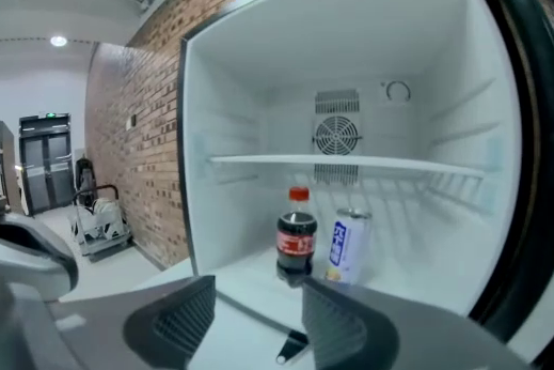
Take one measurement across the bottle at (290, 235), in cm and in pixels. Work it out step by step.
Actual size ≈ 5.3 cm
Opposite edges: (276, 234), (314, 238)
Size in the image = √((314 - 276)² + (238 - 234)²) = 38 px
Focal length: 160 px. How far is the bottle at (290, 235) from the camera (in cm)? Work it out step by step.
Distance from the camera = focal length × actual size / size in the image = 160 × 5.3 / 38 = 22.3 cm
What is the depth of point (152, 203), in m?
1.20
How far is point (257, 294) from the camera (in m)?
0.24
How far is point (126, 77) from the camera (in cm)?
115.5
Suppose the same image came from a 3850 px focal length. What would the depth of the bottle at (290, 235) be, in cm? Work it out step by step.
Distance from the camera = focal length × actual size / size in the image = 3850 × 5.3 / 38 = 537.0 cm
